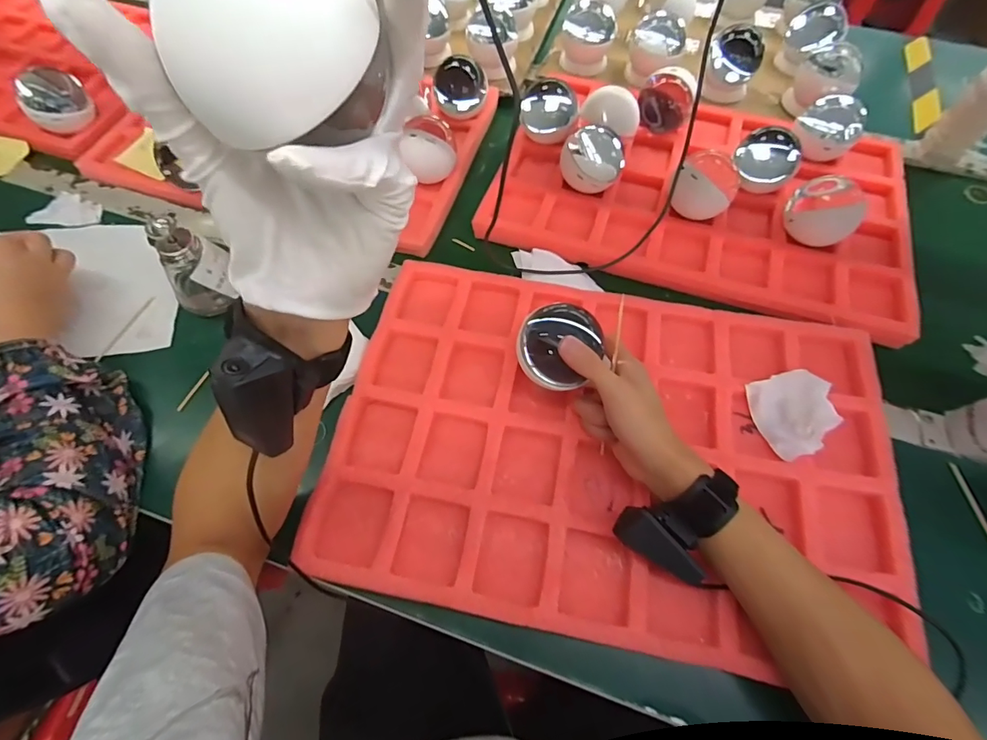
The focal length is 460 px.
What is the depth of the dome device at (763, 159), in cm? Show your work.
Endpoints: (732, 159), (801, 159)
Real size: about 8.6 cm
Apparent size = 801 - 732 = 69 px
Depth = focal length * real size / apparent size = 460 * 8.6 / 69 = 57.3 cm
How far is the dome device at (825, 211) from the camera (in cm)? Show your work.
Endpoints: (783, 211), (866, 211)
Real size: about 9.7 cm
Apparent size = 866 - 783 = 83 px
Depth = focal length * real size / apparent size = 460 * 9.7 / 83 = 53.8 cm
